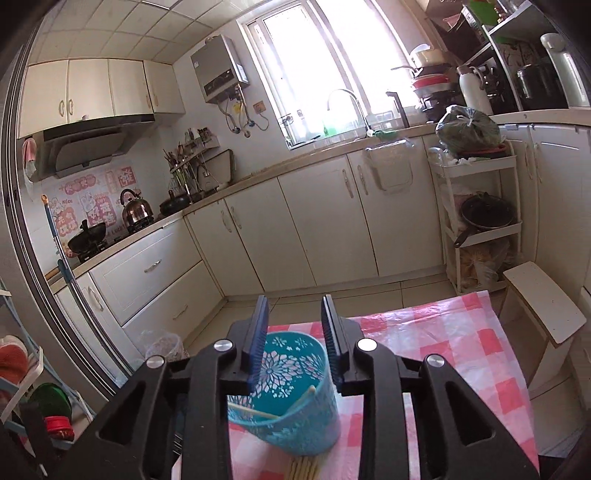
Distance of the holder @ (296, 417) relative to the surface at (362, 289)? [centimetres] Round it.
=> 117 cm
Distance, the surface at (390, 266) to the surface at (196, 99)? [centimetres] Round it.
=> 202 cm
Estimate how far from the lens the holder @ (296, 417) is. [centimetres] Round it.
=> 16 cm
